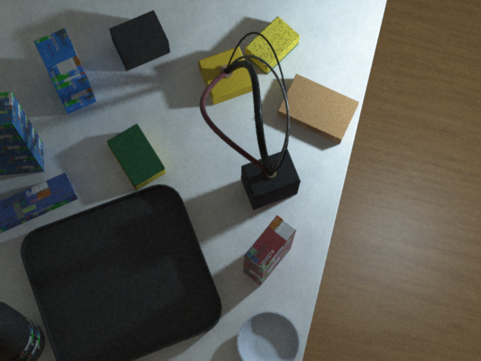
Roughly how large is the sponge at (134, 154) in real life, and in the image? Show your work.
Actual size ~ 10.8 cm
Edges: (121, 132), (151, 181)
Size in the image = sqrt((151 - 121)**2 + (181 - 132)**2) = 57 px
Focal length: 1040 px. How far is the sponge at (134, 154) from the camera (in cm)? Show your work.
Distance = focal length * actual size / size in the image = 1040 * 10.8 / 57 = 197.1 cm
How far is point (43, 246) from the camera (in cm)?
192.6
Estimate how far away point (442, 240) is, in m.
2.581
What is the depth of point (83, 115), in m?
1.995
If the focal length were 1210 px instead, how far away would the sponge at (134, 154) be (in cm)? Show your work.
Distance = focal length * actual size / size in the image = 1210 * 10.8 / 57 = 229.3 cm
